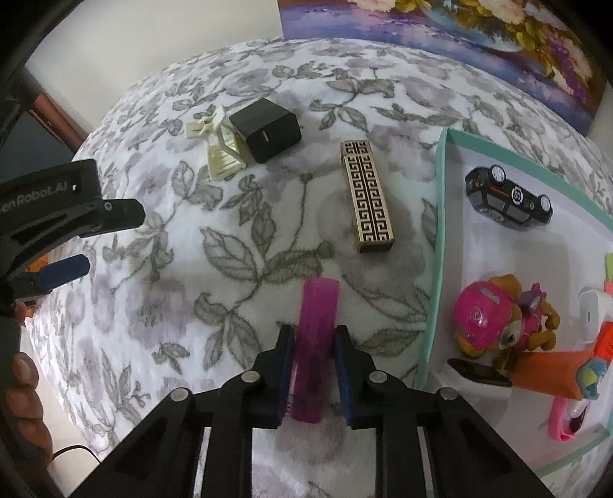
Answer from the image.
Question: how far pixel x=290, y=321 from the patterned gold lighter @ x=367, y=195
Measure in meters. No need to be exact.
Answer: 0.09

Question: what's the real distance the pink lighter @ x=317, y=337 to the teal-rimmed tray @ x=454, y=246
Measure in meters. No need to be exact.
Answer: 0.10

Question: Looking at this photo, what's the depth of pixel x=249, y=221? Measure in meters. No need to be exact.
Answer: 0.16

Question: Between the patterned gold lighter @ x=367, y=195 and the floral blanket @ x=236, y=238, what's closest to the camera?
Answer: patterned gold lighter

